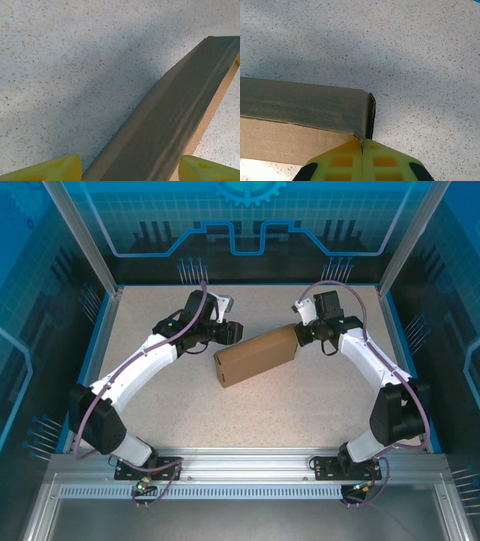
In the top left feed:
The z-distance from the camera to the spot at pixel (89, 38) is 15 inches.
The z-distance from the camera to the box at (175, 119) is 6 inches.
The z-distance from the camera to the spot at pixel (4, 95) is 12 inches.
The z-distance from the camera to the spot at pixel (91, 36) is 15 inches.
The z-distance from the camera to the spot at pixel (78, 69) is 14 inches.
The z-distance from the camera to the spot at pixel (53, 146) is 12 inches.
